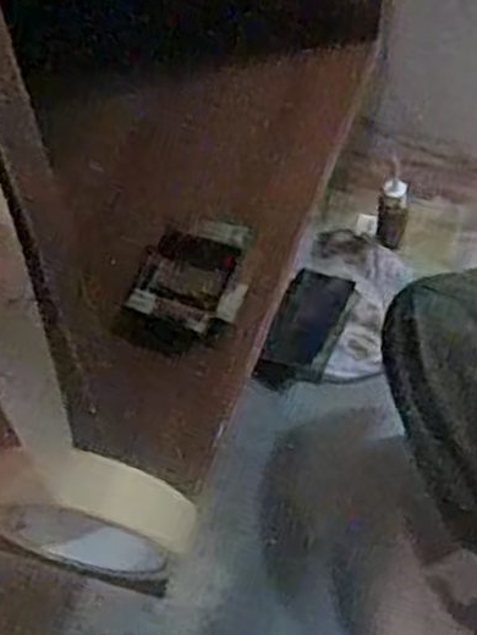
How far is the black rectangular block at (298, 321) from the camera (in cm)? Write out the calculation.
Edges: (328, 274), (277, 390)
Physical size ≈ 12.9 cm
Size in the image = √((328 − 277)² + (390 − 274)²) = 127 px
Focal length ≈ 940 px
Depth = focal length × physical size ÷ size in the image = 940 × 12.9 ÷ 127 = 95.5 cm
